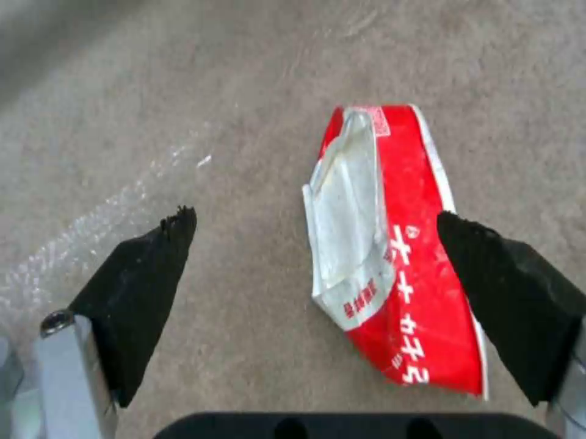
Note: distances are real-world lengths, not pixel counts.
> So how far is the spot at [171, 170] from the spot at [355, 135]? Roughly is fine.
~16 centimetres.
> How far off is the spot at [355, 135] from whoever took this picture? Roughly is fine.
~20 centimetres.
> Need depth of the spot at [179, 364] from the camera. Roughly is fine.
~21 centimetres.
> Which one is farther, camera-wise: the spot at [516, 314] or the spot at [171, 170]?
The spot at [171, 170].
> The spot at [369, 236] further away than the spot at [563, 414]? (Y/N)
Y.
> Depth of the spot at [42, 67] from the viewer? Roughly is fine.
~32 centimetres.
